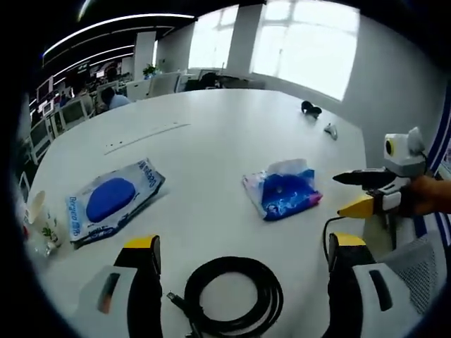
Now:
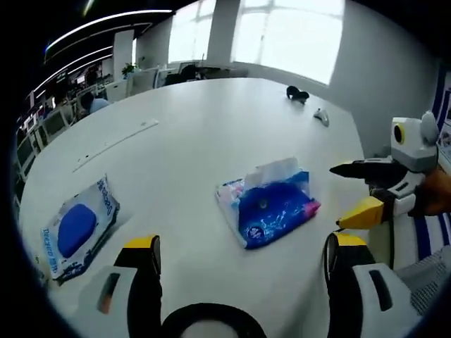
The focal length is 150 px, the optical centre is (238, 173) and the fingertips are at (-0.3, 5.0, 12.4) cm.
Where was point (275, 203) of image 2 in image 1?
[288, 190]
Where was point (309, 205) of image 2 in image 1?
[313, 195]
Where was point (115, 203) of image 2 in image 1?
[161, 177]
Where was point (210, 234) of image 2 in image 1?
[237, 207]
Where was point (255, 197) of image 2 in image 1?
[274, 183]
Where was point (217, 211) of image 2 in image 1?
[243, 191]
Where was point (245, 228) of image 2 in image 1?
[265, 204]
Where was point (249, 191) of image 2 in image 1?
[271, 176]
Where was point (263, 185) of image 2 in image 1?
[280, 174]
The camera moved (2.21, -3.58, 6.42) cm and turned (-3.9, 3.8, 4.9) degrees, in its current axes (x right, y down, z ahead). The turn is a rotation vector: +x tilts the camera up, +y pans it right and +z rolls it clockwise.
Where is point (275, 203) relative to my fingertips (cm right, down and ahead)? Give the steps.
Match in image 1: (288, 190)
Lens distortion: small
Corrected for the turn = (288, 190) rotated by (3.9, -3.8, -4.9) degrees = (278, 176)
Shift in y = 176 - 203 = -27 px
Pixels from centre = 176 - 173 = 3 px
Depth = (focal length * move down - pixels from centre * move ahead) / shift = (150 * (-3.58) - 3 * 6.42) / (-27) = (-537 - 19.26) / (-27) = -556.26 / (-27) = 20.6 cm
Right of the camera ~ 5.3 cm
Down from the camera ~ 4.2 cm
Offset = (right, down, depth) - fingertips = (5.3, 4.2, 20.6) - (-0.3, 5.0, 12.4) = (5.6, -0.8, 8.2) cm
If I closed now, would that point be between the fingertips? no
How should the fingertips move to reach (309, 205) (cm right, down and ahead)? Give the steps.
Match in image 1: (313, 195)
Lens distortion: small
Corrected for the turn = (313, 195) rotated by (3.9, -3.8, -4.9) degrees = (302, 178)
Shift in y = 178 - 205 = -27 px
Pixels from centre = 178 - 173 = 5 px
Depth = (focal length * move down - pixels from centre * move ahead) / shift = (150 * (-3.58) - 5 * 6.42) / (-27) = (-537 - 32.1) / (-27) = -569.1 / (-27) = 21.1 cm
Right of the camera ~ 11.0 cm
Down from the camera ~ 4.9 cm
Offset = (right, down, depth) - fingertips = (11.0, 4.9, 21.1) - (-0.3, 5.0, 12.4) = (11.3, -0.1, 8.7) cm
If I closed now, would that point be between the fingertips? no
